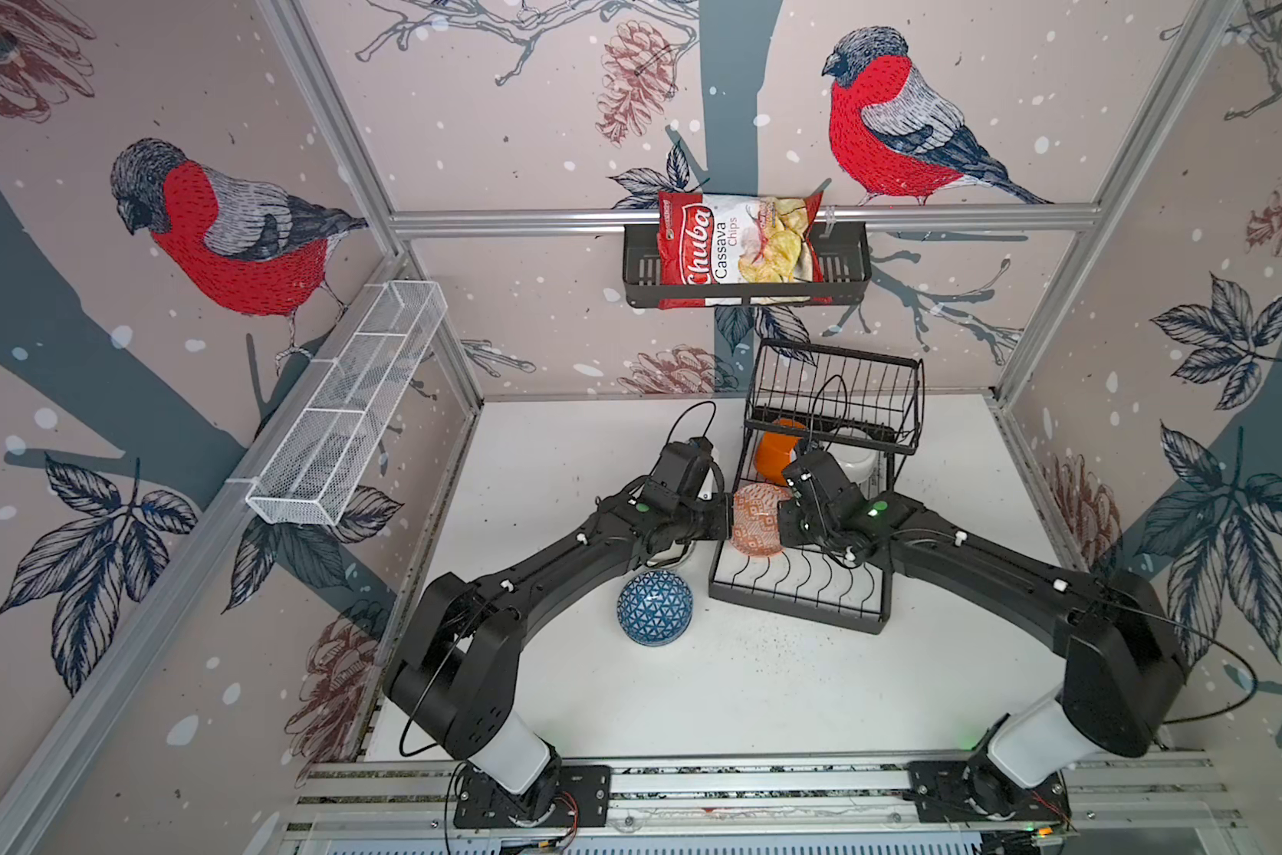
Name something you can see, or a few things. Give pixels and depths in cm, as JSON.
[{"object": "aluminium mounting rail", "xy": [693, 793], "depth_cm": 76.0}, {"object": "red cassava chips bag", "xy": [704, 239], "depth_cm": 87.9}]
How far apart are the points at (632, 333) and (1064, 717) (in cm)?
93.8
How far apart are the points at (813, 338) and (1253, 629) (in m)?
0.810
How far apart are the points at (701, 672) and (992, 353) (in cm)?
89.8
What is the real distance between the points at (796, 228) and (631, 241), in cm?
27.6
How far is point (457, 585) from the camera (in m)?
0.472
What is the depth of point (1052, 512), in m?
1.094
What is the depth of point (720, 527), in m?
0.773
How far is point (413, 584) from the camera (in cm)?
100.3
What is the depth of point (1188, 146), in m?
0.840
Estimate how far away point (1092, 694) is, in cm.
44.7
